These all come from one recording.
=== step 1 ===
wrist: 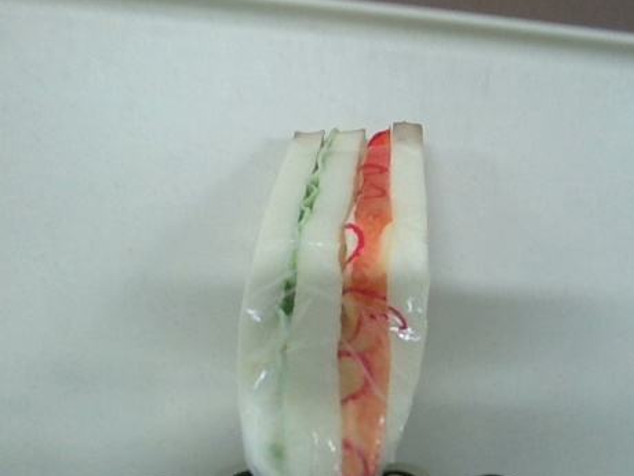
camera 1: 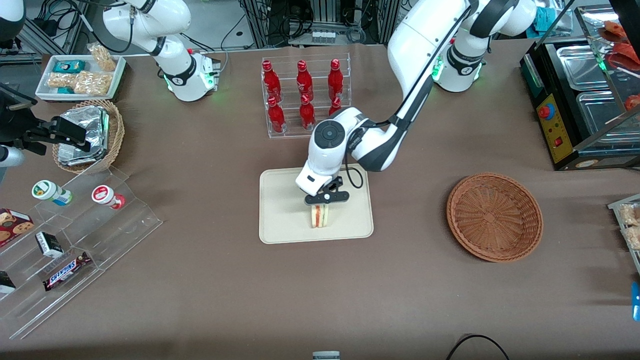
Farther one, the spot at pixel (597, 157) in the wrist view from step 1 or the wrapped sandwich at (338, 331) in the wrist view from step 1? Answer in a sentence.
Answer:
Of the spot at pixel (597, 157) in the wrist view from step 1 and the wrapped sandwich at (338, 331) in the wrist view from step 1, the one sitting further away is the spot at pixel (597, 157) in the wrist view from step 1.
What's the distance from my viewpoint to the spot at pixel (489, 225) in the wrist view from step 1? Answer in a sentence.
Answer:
The distance between the lens and the spot at pixel (489, 225) in the wrist view from step 1 is 21.7 cm.
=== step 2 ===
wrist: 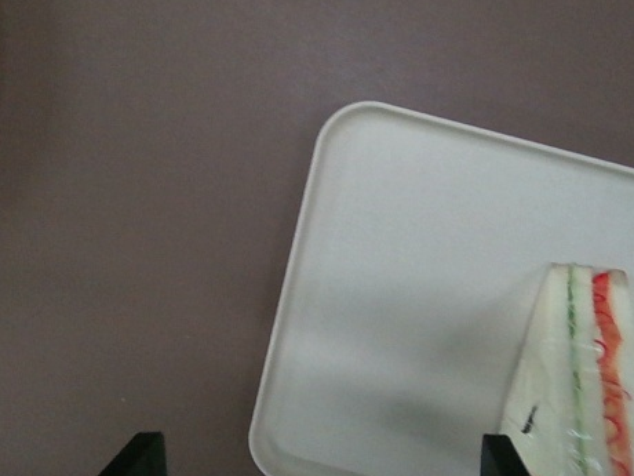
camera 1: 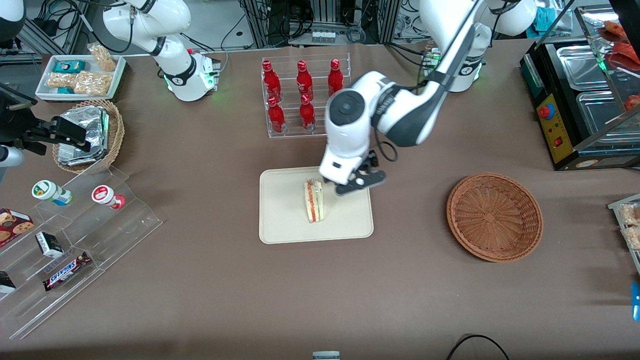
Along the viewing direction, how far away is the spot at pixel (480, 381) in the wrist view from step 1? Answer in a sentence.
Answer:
From where the picture was taken, the spot at pixel (480, 381) in the wrist view from step 1 is about 22.2 cm away.
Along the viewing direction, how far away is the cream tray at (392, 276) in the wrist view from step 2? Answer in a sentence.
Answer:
The camera sees the cream tray at (392, 276) in the wrist view from step 2 at a depth of 35.0 cm.
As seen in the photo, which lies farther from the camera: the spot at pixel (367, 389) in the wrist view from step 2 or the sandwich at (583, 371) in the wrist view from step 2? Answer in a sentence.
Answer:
Of the spot at pixel (367, 389) in the wrist view from step 2 and the sandwich at (583, 371) in the wrist view from step 2, the one sitting further away is the spot at pixel (367, 389) in the wrist view from step 2.
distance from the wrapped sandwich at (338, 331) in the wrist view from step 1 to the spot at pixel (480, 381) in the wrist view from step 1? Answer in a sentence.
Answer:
The distance separating the wrapped sandwich at (338, 331) in the wrist view from step 1 and the spot at pixel (480, 381) in the wrist view from step 1 is roughly 12.4 cm.
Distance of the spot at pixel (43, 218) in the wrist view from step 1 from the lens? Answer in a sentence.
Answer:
From the lens, the spot at pixel (43, 218) in the wrist view from step 1 is about 21.6 cm away.
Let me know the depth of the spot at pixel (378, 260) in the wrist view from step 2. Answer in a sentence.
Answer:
The range from the camera to the spot at pixel (378, 260) in the wrist view from step 2 is 35.0 cm.
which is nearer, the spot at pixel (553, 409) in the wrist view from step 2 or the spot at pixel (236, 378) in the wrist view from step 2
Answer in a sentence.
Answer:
The spot at pixel (553, 409) in the wrist view from step 2 and the spot at pixel (236, 378) in the wrist view from step 2 differ in depth, and the closer of them is the spot at pixel (553, 409) in the wrist view from step 2.
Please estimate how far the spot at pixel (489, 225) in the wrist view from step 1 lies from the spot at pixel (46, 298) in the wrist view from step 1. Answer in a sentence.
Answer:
A straight line from the spot at pixel (489, 225) in the wrist view from step 1 to the spot at pixel (46, 298) in the wrist view from step 1 would be 18.0 cm long.
